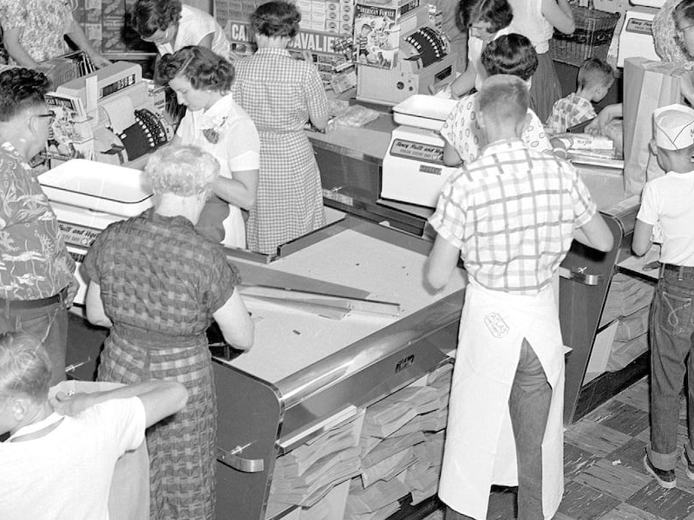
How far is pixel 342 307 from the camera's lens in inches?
184

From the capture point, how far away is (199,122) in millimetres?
5110

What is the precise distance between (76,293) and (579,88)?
2.93m

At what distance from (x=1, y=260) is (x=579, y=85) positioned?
3403 mm

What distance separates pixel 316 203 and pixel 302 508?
165 cm

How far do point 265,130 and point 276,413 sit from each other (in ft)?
6.16

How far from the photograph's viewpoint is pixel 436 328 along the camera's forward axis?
15.2 feet

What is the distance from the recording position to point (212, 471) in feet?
13.6

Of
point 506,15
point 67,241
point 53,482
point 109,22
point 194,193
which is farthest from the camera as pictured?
point 109,22

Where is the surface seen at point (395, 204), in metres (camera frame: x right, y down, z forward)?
(0.19, -0.23, 5.66)

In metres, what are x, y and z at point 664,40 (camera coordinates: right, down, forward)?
(1.36, -0.94, 6.01)

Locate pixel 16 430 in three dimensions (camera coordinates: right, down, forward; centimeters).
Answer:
(-74, 38, 310)

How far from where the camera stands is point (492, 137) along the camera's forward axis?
4.26 meters

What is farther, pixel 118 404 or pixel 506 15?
pixel 506 15

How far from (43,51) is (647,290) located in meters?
3.11

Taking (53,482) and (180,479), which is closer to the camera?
(53,482)

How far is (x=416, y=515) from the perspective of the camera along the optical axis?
17.1 feet

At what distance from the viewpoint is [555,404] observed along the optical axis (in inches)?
176

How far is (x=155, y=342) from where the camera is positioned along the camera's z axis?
3920 mm

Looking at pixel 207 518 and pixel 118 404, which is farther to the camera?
pixel 207 518

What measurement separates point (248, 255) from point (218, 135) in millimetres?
457

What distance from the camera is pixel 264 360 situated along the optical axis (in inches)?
171

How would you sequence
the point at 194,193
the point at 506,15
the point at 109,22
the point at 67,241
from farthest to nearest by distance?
the point at 109,22
the point at 506,15
the point at 67,241
the point at 194,193
